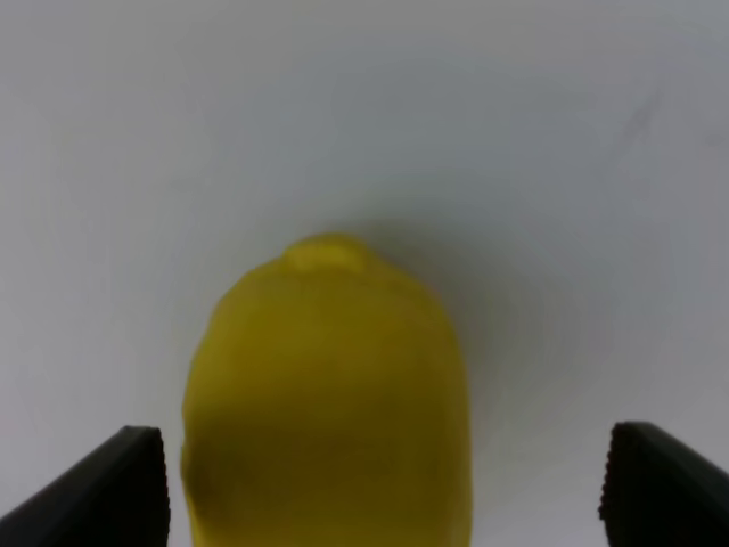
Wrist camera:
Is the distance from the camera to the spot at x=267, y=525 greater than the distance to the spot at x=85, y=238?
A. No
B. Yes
A. No
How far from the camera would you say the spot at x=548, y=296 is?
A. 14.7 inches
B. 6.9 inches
B. 6.9 inches
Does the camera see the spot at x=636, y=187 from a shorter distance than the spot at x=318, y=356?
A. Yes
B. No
B. No
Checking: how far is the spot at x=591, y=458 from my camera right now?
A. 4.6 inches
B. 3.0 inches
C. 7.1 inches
C. 7.1 inches
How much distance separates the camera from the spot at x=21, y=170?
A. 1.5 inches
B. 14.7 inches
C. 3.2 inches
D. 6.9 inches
D. 6.9 inches
